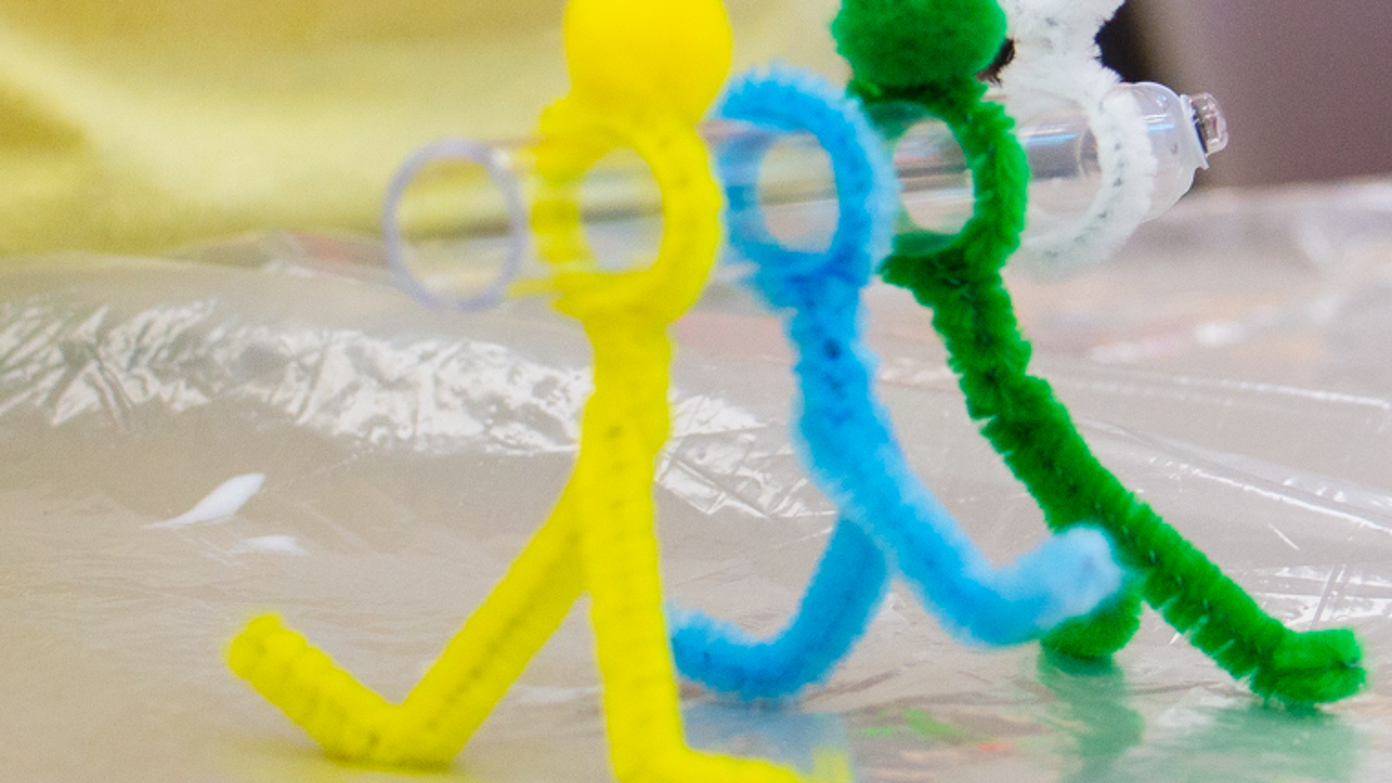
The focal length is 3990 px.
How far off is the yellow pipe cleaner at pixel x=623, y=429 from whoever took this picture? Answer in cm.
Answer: 35.3 centimeters
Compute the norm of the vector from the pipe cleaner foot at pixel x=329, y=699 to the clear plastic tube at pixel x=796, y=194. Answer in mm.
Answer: 62 millimeters
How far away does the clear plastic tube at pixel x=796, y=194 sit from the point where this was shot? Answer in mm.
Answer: 356 millimeters
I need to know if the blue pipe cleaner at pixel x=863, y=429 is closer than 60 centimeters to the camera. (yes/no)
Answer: yes
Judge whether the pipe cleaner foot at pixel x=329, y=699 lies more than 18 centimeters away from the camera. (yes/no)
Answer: yes
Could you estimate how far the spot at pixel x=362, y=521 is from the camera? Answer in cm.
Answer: 43.6 centimeters
